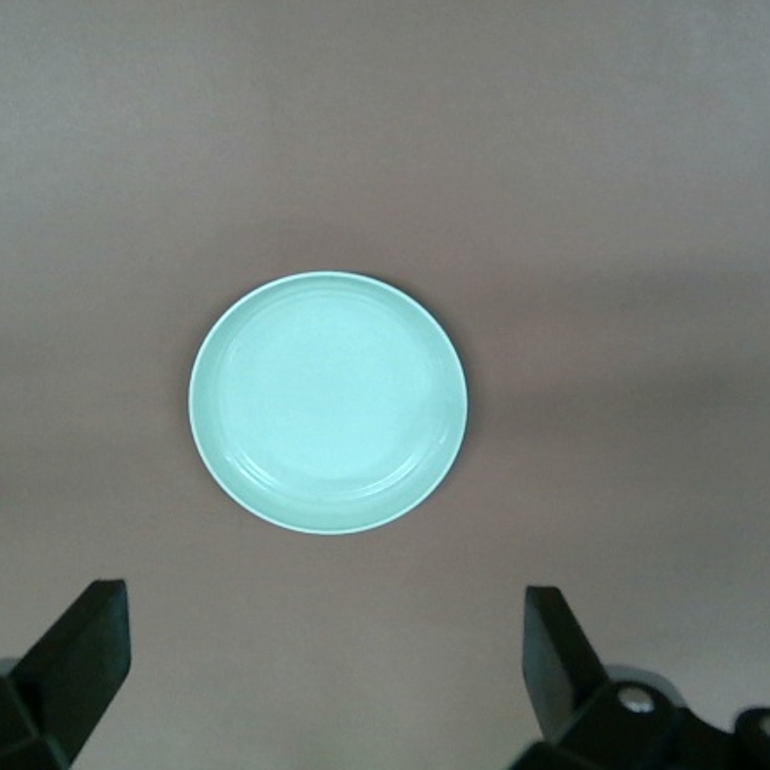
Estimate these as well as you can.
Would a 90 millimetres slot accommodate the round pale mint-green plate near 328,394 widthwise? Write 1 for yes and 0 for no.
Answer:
0
